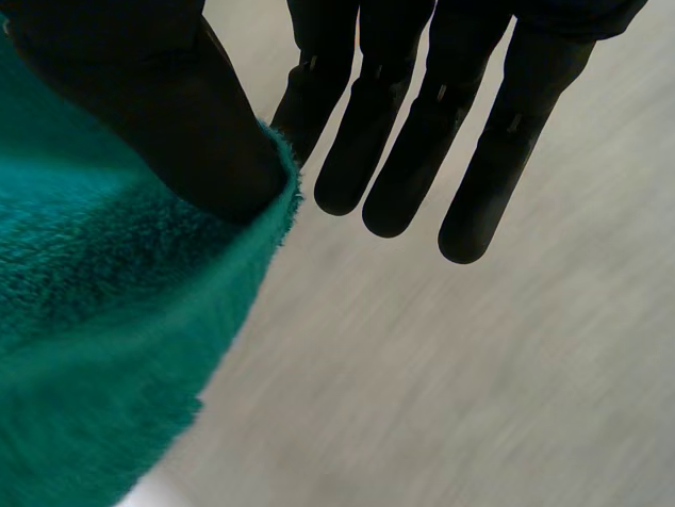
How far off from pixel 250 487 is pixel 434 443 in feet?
0.795

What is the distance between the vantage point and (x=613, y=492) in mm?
414

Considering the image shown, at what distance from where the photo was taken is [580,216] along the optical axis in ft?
1.399

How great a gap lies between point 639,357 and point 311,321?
33.5 cm

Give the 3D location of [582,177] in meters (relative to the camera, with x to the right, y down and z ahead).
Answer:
(0.251, -0.078, 0.427)

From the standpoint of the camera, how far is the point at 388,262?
0.462 meters

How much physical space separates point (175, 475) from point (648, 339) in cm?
56.6

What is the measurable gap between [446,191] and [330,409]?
0.280m

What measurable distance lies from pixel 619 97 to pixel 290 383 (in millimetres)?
471

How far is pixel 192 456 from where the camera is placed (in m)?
0.535

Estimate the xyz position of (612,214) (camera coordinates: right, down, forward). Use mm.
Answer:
(277, -39, 421)

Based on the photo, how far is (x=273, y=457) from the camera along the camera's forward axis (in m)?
0.516

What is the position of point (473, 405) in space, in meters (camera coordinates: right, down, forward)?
(0.143, 0.160, 0.444)

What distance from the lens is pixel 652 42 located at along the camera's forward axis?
0.418 metres

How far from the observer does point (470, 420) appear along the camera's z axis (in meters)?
0.444

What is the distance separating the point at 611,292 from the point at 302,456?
0.384 metres

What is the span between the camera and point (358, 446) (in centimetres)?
47.3

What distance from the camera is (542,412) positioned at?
431 mm
